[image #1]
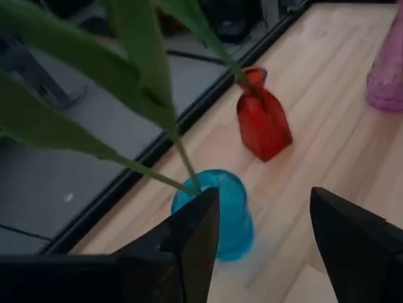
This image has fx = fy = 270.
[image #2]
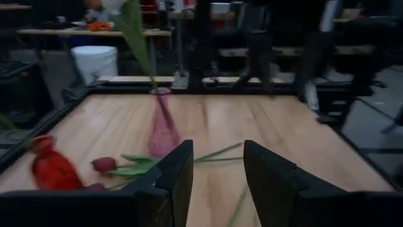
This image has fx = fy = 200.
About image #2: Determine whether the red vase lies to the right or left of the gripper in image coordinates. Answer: left
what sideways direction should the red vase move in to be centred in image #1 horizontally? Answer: left
